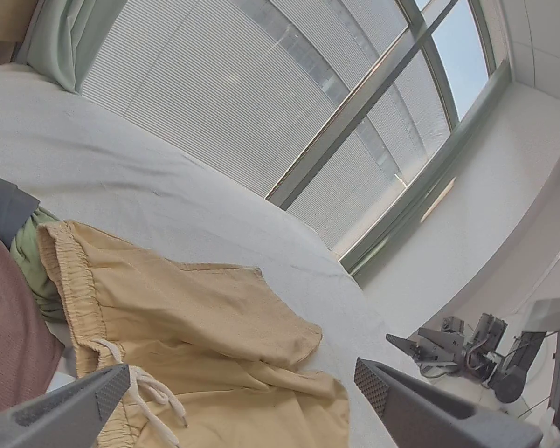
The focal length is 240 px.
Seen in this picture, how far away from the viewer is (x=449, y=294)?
5.536ft

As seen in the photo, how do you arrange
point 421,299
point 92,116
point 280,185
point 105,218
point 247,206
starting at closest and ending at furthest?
point 105,218
point 92,116
point 247,206
point 280,185
point 421,299

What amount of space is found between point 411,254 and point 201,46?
2116 mm

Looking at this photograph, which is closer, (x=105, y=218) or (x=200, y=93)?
(x=105, y=218)

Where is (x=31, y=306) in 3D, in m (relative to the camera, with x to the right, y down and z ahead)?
(-0.211, 0.067, 0.131)

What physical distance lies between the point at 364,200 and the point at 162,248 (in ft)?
6.097

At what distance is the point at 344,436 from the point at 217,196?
2.551ft

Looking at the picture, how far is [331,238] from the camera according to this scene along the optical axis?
2.078 m

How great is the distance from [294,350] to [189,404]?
0.219 meters

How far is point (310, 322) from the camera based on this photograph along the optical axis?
0.572m

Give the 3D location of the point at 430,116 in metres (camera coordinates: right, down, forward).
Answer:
(1.278, -0.903, 1.815)

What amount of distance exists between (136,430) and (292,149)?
156.2cm

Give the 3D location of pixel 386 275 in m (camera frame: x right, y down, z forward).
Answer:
(0.953, 0.435, 2.053)

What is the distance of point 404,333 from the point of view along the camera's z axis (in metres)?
1.784

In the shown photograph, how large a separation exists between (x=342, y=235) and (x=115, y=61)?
2.010m

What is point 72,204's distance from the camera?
0.964 ft

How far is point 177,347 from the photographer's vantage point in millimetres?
219

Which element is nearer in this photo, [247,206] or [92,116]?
[92,116]

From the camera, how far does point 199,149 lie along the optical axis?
1243 mm

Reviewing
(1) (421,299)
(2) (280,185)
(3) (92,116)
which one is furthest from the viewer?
(1) (421,299)

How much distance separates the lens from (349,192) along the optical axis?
185.7cm

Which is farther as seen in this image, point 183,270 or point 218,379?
point 183,270

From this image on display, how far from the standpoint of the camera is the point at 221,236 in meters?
0.613
